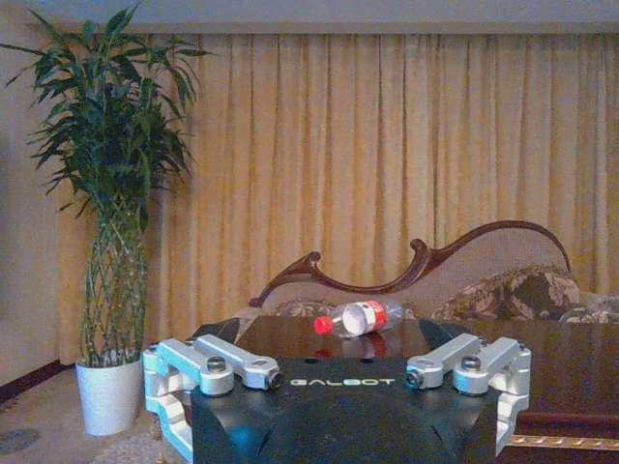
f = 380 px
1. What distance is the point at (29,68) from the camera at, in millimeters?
2250
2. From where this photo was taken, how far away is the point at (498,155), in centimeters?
257.3
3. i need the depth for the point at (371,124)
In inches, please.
101.0
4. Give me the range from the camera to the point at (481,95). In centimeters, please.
257.4
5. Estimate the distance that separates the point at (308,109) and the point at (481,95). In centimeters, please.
118.1
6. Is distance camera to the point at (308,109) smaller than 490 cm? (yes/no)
Yes.
